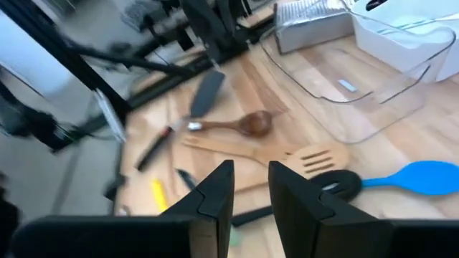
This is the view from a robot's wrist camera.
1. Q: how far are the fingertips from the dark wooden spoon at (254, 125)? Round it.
34 centimetres
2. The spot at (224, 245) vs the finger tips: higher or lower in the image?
lower
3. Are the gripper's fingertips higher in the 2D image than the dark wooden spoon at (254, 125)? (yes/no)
no
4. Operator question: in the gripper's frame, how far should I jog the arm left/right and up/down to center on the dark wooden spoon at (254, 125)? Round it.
right 3 centimetres and down 9 centimetres
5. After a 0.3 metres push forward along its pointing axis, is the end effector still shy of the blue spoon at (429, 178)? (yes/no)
no
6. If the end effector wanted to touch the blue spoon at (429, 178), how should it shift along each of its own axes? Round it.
right 23 centimetres, down 9 centimetres and forward 14 centimetres
